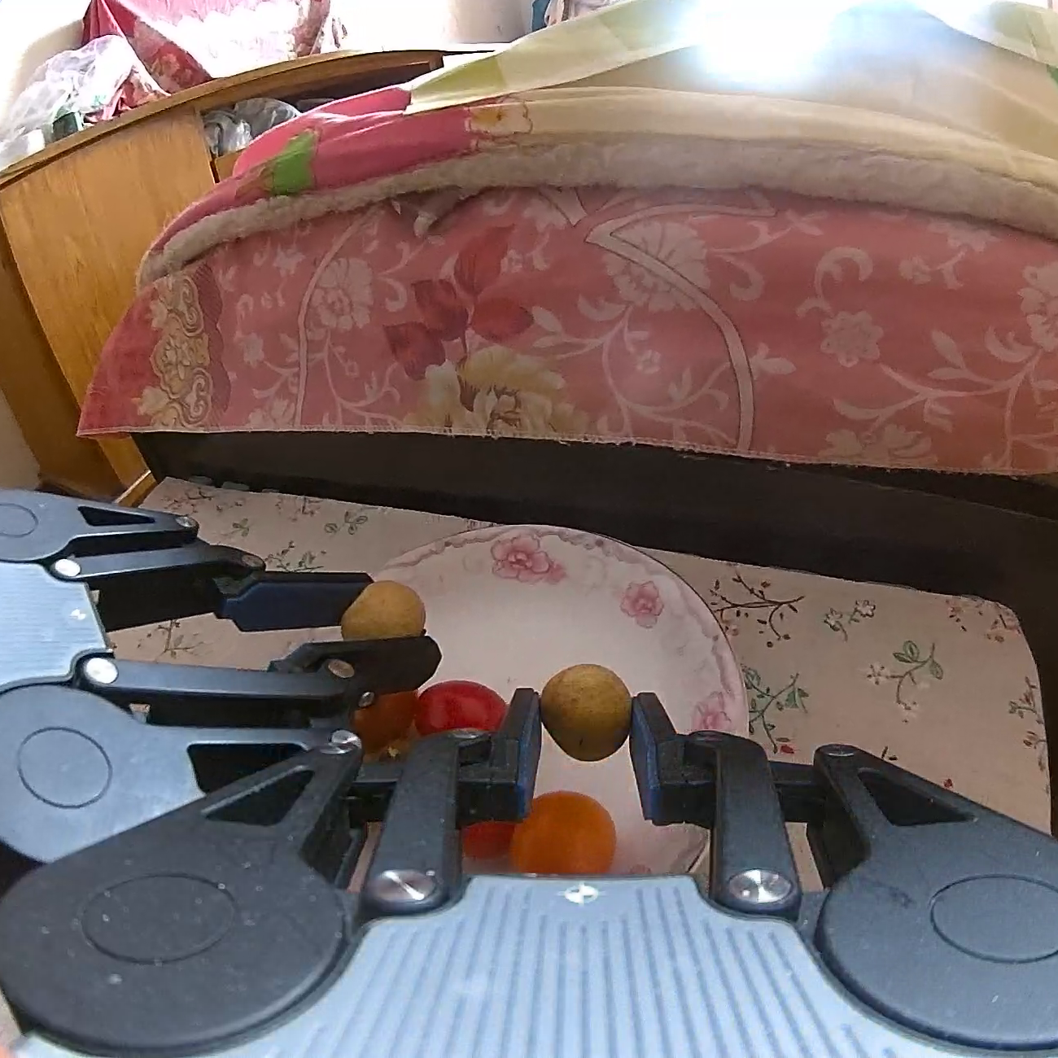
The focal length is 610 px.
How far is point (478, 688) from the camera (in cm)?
20.7
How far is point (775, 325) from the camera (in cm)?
20.5
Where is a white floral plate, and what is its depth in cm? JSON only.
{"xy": [522, 604], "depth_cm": 25.6}
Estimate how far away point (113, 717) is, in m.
0.095
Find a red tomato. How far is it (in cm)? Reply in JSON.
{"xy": [459, 703], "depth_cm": 20.2}
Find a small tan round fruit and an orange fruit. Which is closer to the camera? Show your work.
Small tan round fruit: at (585, 699), depth ≈ 13.4 cm
Orange fruit: at (567, 832), depth ≈ 16.2 cm
Comparison: 13.4 < 16.2
Closer to the camera: small tan round fruit
